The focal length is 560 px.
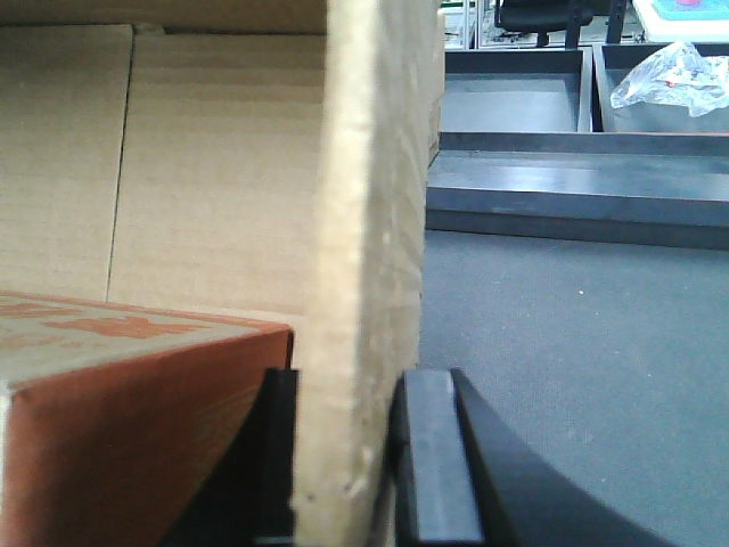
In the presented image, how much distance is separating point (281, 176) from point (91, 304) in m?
0.104

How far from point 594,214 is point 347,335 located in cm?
76.6

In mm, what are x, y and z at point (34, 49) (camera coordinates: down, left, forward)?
(-111, 177, 307)

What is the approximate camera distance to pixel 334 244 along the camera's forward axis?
0.075 metres

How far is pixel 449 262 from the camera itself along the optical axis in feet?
2.636

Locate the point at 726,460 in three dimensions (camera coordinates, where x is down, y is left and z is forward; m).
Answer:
(0.180, -0.317, 0.496)

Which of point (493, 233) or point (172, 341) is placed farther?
point (493, 233)

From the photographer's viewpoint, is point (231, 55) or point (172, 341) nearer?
point (172, 341)

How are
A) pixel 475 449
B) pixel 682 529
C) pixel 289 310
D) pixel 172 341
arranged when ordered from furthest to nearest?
pixel 682 529, pixel 289 310, pixel 172 341, pixel 475 449

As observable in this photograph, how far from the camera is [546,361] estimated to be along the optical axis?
0.623 m

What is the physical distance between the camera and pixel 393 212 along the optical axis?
0.098 meters

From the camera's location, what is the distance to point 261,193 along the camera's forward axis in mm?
278

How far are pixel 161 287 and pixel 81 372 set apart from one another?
0.167 meters

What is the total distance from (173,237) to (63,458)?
0.598ft

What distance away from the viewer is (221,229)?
279mm

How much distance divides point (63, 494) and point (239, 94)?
0.213m

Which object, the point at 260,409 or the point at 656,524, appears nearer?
the point at 260,409

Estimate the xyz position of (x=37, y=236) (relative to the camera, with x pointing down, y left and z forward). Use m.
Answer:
(-0.010, 0.171, 0.299)

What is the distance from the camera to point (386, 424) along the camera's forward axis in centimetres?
9.2

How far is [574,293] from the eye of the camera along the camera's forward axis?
710 millimetres

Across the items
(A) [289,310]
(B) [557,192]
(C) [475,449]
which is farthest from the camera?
(B) [557,192]

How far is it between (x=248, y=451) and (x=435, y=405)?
0.102 feet

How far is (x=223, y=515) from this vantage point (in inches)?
2.92
